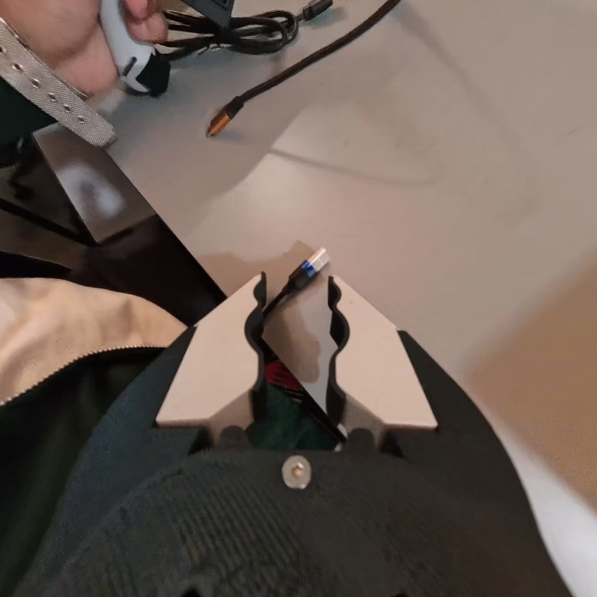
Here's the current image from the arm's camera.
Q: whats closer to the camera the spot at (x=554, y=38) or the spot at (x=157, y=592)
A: the spot at (x=157, y=592)
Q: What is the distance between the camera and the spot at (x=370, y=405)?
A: roughly 0.066 meters
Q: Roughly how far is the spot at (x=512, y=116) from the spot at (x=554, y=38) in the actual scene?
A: roughly 0.074 meters
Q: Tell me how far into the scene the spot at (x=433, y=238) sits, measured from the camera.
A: roughly 0.160 meters
